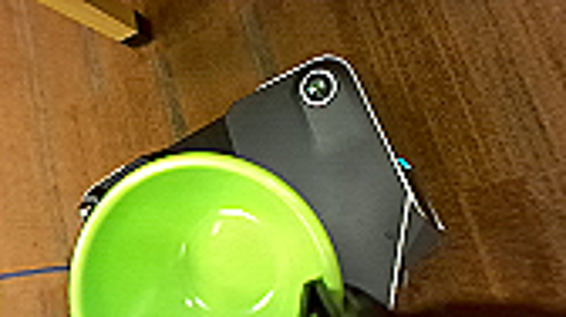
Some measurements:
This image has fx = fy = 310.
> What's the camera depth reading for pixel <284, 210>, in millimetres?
About 157 mm.
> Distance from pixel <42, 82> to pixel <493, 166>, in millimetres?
About 1476 mm.
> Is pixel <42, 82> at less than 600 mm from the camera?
No.
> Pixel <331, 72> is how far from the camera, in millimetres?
About 447 mm.
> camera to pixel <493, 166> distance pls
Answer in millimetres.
About 596 mm.
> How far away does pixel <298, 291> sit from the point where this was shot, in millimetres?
About 150 mm.
